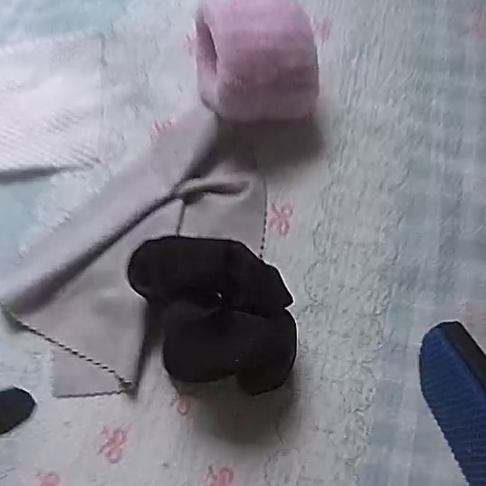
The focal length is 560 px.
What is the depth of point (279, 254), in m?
0.244
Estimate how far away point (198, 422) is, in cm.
21.2
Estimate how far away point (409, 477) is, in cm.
18.4
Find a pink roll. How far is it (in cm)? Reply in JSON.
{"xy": [254, 41], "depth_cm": 24.6}
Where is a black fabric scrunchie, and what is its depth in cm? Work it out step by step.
Location: (219, 302)
Edge pixels: (154, 310), (294, 321)
Size in pixels = sqrt((294 - 154)^2 + (321 - 310)^2) = 140 px
Actual size ≈ 5.2 cm
Distance from the camera = focal length * actual size / size in pixels = 560 * 5.2 / 140 = 20.8 cm
